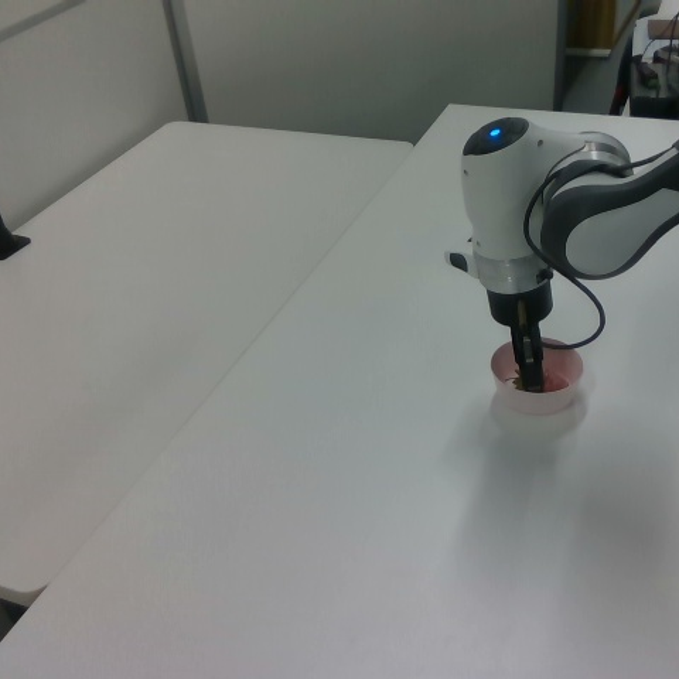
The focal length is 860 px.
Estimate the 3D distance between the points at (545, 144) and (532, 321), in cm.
21.2
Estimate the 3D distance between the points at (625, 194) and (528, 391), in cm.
33.5
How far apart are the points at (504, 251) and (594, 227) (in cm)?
14.1
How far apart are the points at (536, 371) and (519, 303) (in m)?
0.08
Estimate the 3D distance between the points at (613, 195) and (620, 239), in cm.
4.1
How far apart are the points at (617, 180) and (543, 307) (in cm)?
21.0
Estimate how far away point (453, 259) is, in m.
1.01
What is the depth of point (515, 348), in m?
1.03
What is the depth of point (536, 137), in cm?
86.3
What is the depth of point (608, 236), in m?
0.80
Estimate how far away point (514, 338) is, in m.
1.02
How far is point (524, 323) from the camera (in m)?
0.99
